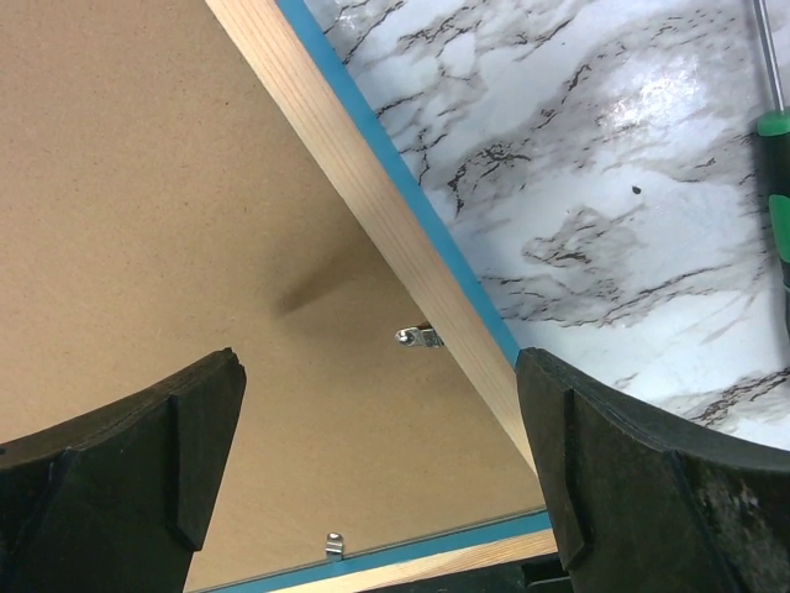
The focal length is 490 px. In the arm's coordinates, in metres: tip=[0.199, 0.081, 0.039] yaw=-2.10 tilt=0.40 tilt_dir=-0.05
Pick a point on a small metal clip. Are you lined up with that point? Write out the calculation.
Small metal clip: at (404, 339)
Where the gripper would land: (390, 329)
Error right in the picture ≈ 0.005 m
Error up in the picture ≈ -0.003 m
Picture right, in the arm's axes = (cos(yaw), sin(yaw)) = (cos(-2.10), sin(-2.10)) = (-0.505, -0.863)
Picture up, in the arm's axes = (-sin(yaw), cos(yaw)) = (0.863, -0.505)
Move = error right * picture right + error up * picture up = 0.005 * (-0.505, -0.863) + (-0.003) * (0.863, -0.505) = (-0.005, -0.003) m
Target = tip + move = (0.199, 0.081) + (-0.005, -0.003) = (0.194, 0.078) m
Length of the move = sqrt((-0.005)^2 + (-0.003)^2) = 0.006 m
Lined up (within 0.02 m)? 0.006 < 0.02, so yes
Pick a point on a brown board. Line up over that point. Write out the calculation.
Brown board: at (174, 227)
Where the gripper would land: (390, 329)
Error right in the picture ≈ -0.070 m
Error up in the picture ≈ 0.034 m
Picture right, in the arm's axes = (cos(yaw), sin(yaw)) = (cos(-2.10), sin(-2.10)) = (-0.505, -0.863)
Picture up, in the arm's axes = (-sin(yaw), cos(yaw)) = (0.863, -0.505)
Move = error right * picture right + error up * picture up = -0.070 * (-0.505, -0.863) + 0.034 * (0.863, -0.505) = (0.065, 0.043) m
Target = tip + move = (0.199, 0.081) + (0.065, 0.043) = (0.264, 0.124) m
Length of the move = sqrt(0.065^2 + 0.043^2) = 0.078 m
Lined up before the move (within 0.02 m)? 0.078 >= 0.02, so no
